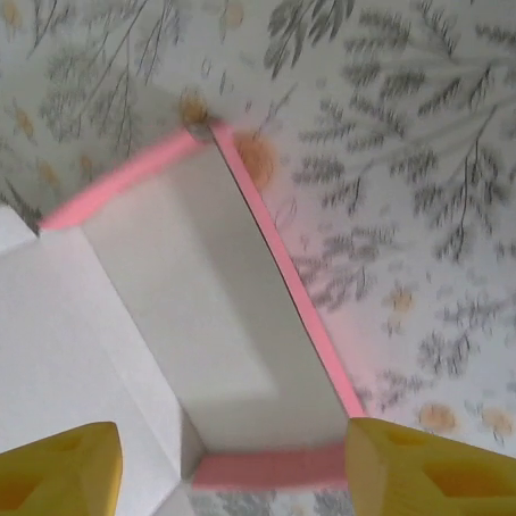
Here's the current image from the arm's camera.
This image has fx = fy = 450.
Input: How far to the left or right of where the gripper is pointing is the paper box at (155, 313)? Tell me briefly.
Output: Roughly 2.0 in left.
